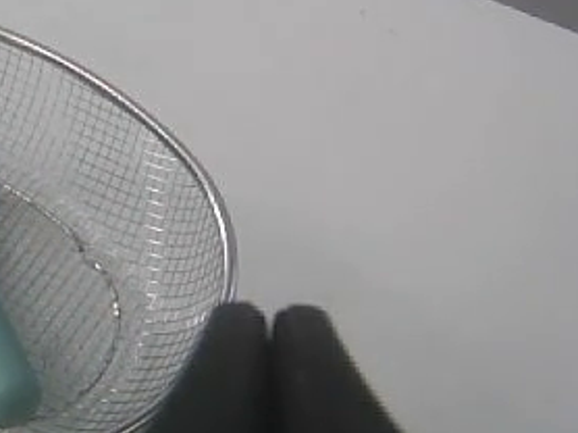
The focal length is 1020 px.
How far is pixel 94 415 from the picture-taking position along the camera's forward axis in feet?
1.534

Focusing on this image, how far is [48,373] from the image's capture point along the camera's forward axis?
47.6 centimetres

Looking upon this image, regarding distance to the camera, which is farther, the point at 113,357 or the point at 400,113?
the point at 400,113

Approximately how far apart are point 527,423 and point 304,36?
28.0 cm

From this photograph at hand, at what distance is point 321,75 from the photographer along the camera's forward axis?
2.095 feet

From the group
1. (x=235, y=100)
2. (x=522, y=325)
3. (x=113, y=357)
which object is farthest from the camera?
(x=235, y=100)

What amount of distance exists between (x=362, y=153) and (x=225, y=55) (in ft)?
0.356

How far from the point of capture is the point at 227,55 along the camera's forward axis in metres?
0.634

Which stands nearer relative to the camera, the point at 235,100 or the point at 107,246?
the point at 107,246

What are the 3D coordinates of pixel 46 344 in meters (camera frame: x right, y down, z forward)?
(-0.113, 0.059, 0.485)

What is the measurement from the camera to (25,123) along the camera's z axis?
52.9 centimetres

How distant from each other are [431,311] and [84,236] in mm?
184

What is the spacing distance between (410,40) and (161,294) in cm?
27.8

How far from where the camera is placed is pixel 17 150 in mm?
532

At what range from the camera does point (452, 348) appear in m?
0.532

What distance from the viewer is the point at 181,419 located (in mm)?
93

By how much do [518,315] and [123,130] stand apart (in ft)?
0.750

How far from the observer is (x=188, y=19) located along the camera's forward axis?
2.127ft

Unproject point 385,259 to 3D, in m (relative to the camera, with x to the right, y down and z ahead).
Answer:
(0.052, 0.023, 0.560)

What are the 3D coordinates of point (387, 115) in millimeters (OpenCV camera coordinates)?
(61, -62, 629)

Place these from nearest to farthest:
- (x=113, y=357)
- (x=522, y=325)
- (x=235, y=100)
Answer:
(x=113, y=357) < (x=522, y=325) < (x=235, y=100)

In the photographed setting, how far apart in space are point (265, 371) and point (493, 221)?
0.504 metres

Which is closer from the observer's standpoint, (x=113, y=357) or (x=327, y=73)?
(x=113, y=357)
